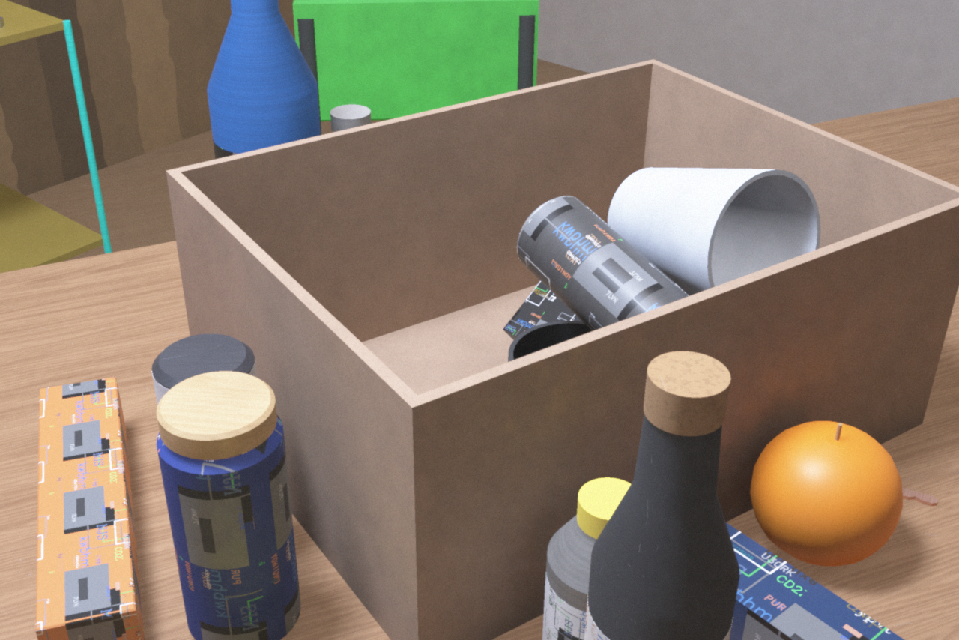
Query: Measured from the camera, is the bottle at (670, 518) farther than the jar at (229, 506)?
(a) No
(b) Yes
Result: a
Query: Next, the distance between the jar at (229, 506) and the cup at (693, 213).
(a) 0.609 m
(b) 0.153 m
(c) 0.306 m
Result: c
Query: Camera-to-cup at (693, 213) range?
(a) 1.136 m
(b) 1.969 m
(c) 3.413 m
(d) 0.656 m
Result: d
